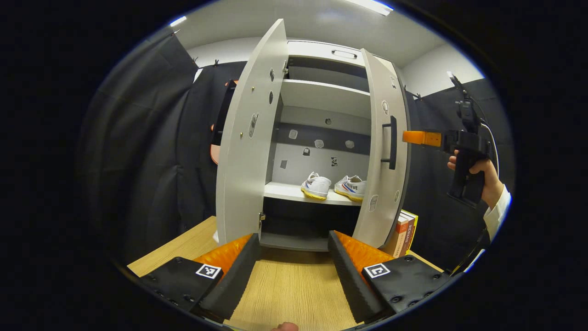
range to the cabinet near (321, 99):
21.8 in
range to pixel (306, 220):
27.6 in
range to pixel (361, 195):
16.3 in
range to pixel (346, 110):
24.7 in
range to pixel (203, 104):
30.9 in
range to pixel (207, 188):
33.4 in
